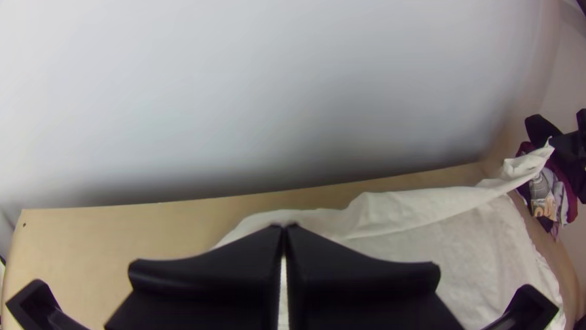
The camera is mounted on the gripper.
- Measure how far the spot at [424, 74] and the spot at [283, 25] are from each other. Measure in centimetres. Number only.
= 29
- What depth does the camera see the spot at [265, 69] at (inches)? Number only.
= 11
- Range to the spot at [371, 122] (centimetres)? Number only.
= 39
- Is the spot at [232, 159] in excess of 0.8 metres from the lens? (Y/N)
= N
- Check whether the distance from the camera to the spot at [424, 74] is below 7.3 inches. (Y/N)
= N
